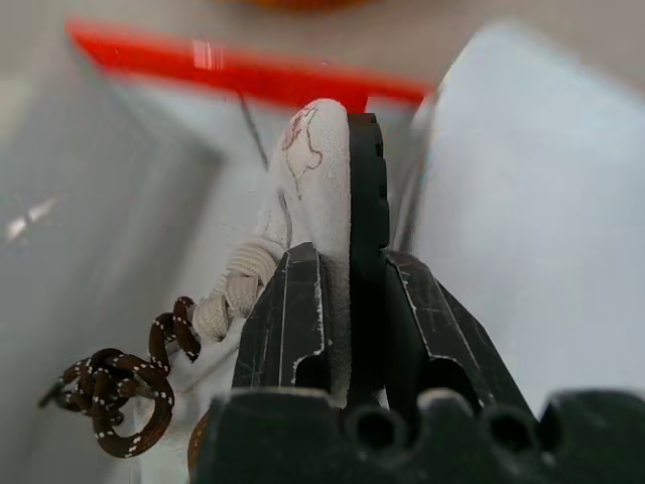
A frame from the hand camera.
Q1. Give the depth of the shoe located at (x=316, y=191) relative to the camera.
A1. It's about 9.9 centimetres away.

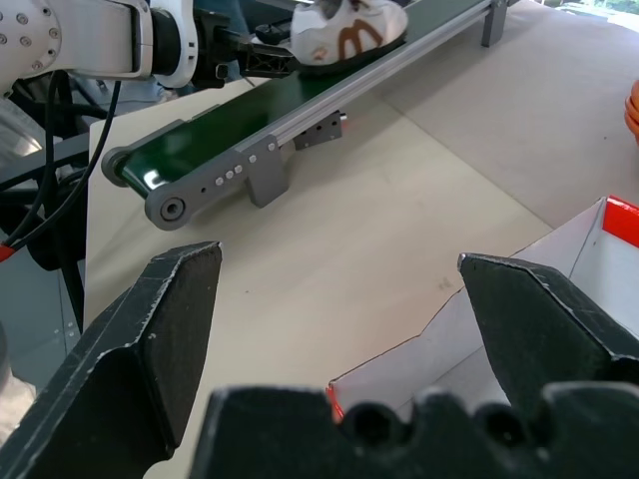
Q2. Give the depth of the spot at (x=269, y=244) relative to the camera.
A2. It's about 35.8 centimetres away.

